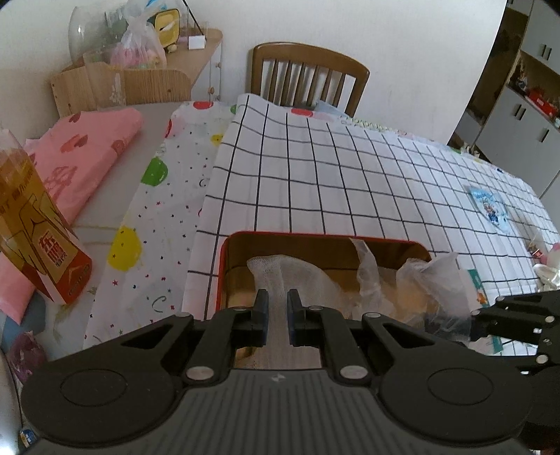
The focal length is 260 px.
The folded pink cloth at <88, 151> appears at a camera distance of 29.3 cm.
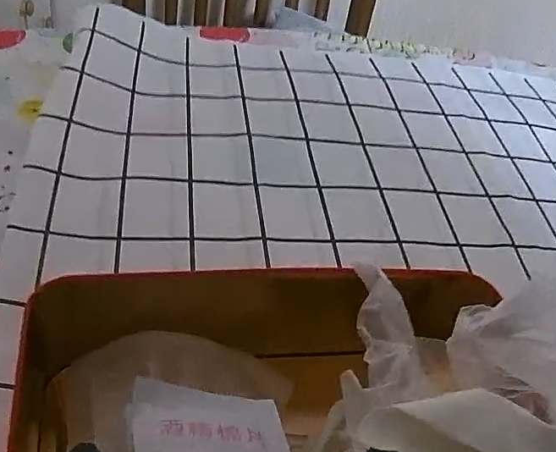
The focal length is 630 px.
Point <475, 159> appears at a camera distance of 43.0 cm.
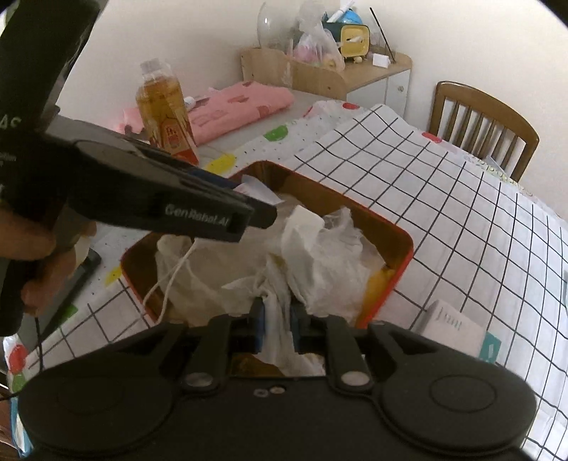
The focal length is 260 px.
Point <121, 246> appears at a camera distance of 28.9 cm.
